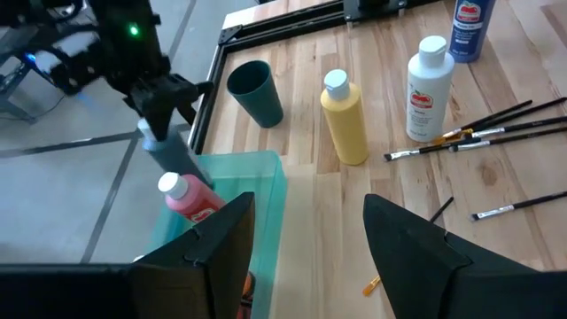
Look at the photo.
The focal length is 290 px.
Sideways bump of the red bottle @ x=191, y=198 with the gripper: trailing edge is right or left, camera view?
right
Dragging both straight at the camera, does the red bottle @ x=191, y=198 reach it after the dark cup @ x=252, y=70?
no
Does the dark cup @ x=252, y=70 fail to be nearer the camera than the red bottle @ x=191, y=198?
yes
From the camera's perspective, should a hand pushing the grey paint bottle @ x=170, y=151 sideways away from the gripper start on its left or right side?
right
